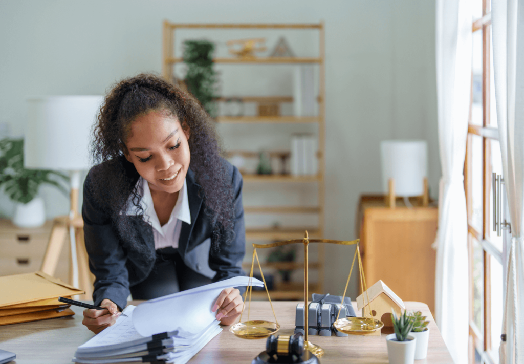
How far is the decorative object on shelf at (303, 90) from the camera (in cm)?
312.9
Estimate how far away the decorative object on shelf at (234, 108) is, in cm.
325.8
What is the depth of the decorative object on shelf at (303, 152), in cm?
318.0
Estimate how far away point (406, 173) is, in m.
2.59
